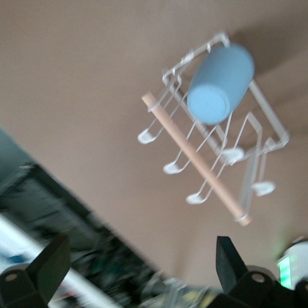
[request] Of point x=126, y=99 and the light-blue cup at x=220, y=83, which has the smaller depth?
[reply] It looks like the light-blue cup at x=220, y=83 is nearer.
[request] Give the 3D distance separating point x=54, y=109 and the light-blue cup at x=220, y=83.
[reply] Close to 51.1 centimeters.
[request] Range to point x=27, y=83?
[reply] That's 63.6 centimeters.
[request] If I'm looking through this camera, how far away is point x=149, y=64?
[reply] It's about 47.2 centimeters away.
